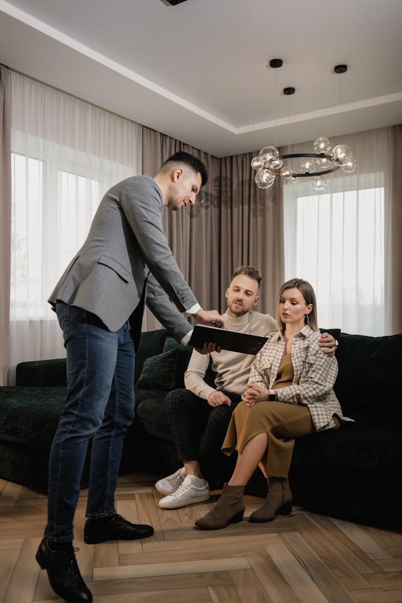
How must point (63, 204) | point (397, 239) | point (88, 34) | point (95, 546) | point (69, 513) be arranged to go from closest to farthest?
point (69, 513)
point (95, 546)
point (88, 34)
point (63, 204)
point (397, 239)

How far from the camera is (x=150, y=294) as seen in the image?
77.0 inches

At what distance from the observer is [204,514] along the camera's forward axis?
2180mm

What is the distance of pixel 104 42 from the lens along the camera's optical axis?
137 inches

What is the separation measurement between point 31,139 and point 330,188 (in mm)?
2829

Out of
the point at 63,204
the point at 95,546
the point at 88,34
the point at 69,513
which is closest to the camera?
the point at 69,513

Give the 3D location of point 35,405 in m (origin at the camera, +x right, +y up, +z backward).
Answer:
(-0.84, -0.53, -2.67)

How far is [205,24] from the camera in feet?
10.8

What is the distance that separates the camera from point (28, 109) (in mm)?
3820

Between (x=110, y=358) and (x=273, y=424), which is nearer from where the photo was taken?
(x=110, y=358)

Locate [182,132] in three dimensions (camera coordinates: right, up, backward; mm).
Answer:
(-172, 1579, -4918)

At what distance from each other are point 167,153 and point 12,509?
3.63 metres

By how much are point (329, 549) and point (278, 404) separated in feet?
1.82

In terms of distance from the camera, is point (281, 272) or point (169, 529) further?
point (281, 272)

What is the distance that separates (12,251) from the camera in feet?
12.1

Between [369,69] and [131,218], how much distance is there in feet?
9.95

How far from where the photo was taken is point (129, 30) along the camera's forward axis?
3.34 metres

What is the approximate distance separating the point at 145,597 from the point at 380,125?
4503 mm

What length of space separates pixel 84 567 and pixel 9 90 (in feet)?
10.4

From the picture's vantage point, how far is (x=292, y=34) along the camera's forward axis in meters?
3.40

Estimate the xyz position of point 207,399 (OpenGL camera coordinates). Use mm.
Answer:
(28, -450, -2434)

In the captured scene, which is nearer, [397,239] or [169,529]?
[169,529]

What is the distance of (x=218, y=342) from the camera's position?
6.00ft
